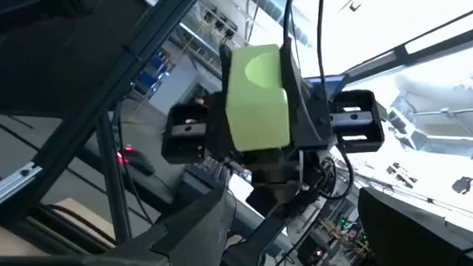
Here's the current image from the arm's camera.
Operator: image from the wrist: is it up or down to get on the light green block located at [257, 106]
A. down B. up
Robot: B
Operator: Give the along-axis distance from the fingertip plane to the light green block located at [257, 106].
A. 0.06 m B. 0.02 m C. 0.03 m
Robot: C
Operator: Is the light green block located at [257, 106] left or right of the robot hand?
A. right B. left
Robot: B
